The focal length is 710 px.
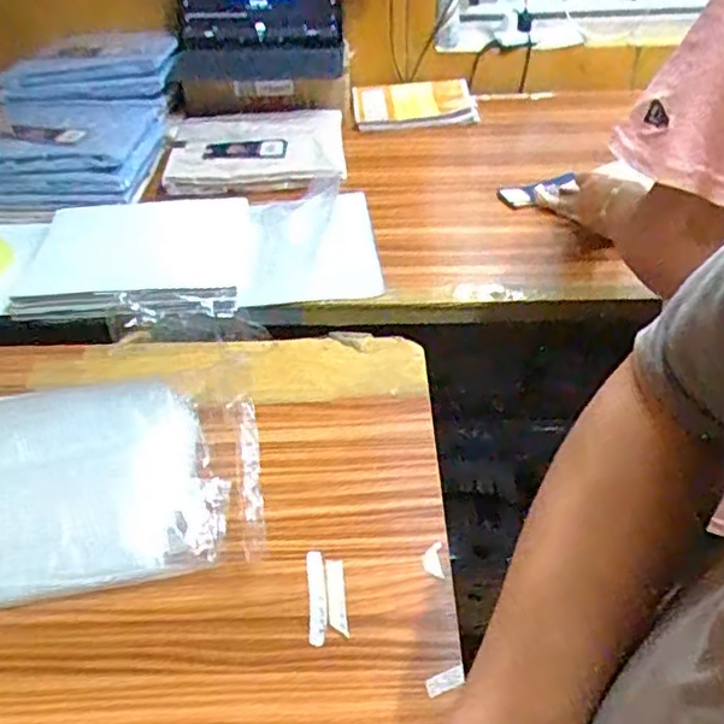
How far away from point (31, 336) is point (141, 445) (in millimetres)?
280

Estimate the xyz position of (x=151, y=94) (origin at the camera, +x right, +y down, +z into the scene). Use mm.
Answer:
(-318, -404, 1072)

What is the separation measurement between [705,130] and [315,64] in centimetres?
81.0

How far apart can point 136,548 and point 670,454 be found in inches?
15.77

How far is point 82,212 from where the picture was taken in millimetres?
928

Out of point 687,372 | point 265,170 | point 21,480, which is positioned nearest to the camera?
point 687,372

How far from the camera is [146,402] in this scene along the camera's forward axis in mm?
632

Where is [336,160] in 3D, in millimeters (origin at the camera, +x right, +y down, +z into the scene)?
(-39, -309, 1091)

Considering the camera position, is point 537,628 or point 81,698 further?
point 81,698

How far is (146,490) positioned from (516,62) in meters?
1.029

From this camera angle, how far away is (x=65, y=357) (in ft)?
2.446

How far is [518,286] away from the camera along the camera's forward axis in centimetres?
84.6

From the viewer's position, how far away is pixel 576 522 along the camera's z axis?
1.240ft

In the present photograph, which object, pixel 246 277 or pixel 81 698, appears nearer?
pixel 81 698

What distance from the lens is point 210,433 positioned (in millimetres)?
672

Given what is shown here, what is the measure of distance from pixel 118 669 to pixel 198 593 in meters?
0.074

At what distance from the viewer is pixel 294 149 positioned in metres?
1.044

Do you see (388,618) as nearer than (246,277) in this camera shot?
Yes

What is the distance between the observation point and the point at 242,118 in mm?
1082

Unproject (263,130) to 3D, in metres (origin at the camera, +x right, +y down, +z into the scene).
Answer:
(-0.149, -0.349, 1.070)

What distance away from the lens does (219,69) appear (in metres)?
1.094

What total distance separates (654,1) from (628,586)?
47.25 inches

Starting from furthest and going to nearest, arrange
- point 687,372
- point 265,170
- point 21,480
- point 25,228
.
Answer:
point 265,170, point 25,228, point 21,480, point 687,372
